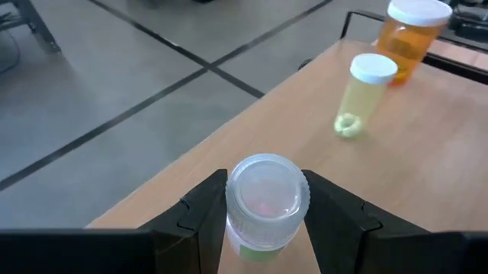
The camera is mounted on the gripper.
- Tell me how long the yellow-green bottle near column 365, row 94 is, end to end. In cm, please. No need to be exact.
- 6 centimetres
- For the small pinkish bottle near column 266, row 199 and the orange bottle near column 412, row 34, whose distance to the camera is larger?
- the orange bottle
- Quick check: the yellow-green bottle near column 365, row 94 wider than 1 centimetre?
- yes
